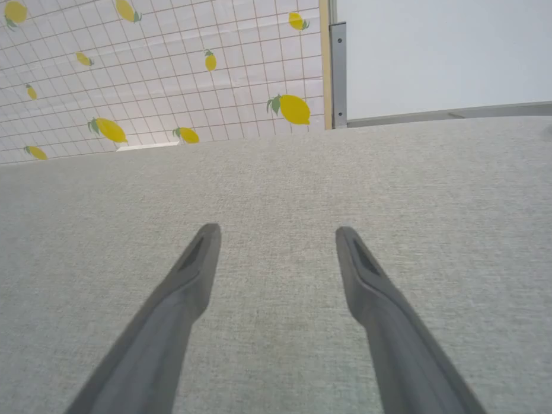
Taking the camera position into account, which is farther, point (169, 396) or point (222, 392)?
point (222, 392)

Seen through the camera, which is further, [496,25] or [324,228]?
[496,25]

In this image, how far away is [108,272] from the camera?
0.644 ft

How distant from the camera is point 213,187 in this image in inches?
10.31

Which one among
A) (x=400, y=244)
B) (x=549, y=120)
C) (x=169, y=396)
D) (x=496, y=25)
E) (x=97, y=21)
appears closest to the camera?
(x=169, y=396)

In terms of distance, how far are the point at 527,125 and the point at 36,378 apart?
17.48 inches

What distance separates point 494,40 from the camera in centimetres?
83.7

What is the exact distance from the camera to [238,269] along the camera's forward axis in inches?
7.21

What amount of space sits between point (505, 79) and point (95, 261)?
1166mm

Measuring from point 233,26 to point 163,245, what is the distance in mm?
687

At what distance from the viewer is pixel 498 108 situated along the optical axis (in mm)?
950

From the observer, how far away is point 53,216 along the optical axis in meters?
0.263

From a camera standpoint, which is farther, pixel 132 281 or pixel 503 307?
pixel 132 281

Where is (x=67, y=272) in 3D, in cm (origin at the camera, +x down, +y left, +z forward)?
(4.7, 14.9, 20.2)

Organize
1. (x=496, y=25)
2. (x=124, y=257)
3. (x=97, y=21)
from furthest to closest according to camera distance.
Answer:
(x=496, y=25) → (x=97, y=21) → (x=124, y=257)

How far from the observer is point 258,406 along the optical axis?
0.126m

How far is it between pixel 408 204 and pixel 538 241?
7.5 cm

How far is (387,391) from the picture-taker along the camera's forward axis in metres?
0.064

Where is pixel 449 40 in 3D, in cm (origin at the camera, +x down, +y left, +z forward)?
(-48.3, -50.3, 84.9)

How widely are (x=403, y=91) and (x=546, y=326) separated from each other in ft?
3.163

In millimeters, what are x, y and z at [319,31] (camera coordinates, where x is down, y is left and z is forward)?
(-420, -106, 699)

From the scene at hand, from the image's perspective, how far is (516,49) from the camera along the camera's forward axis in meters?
0.843

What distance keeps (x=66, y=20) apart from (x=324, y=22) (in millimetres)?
668
